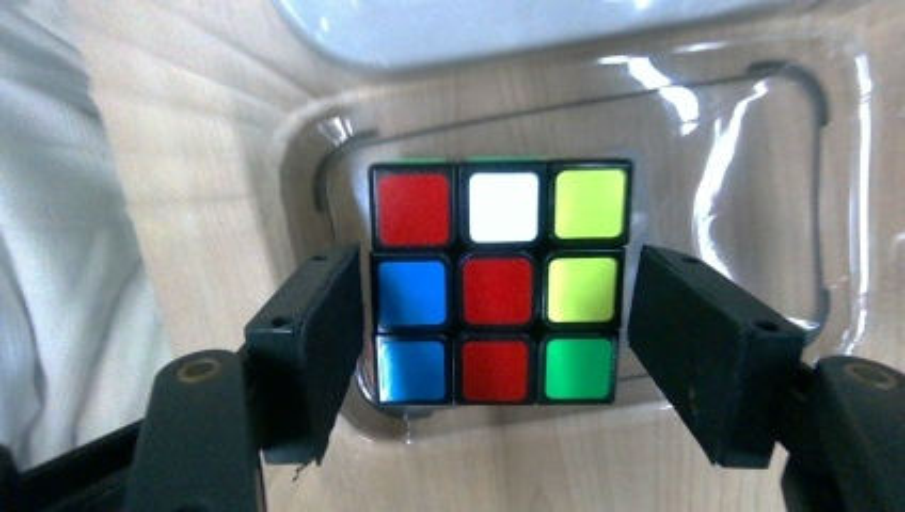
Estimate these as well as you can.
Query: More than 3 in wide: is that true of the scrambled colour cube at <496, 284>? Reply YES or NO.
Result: NO
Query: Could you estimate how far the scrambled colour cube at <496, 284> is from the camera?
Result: Around 8.6 cm.
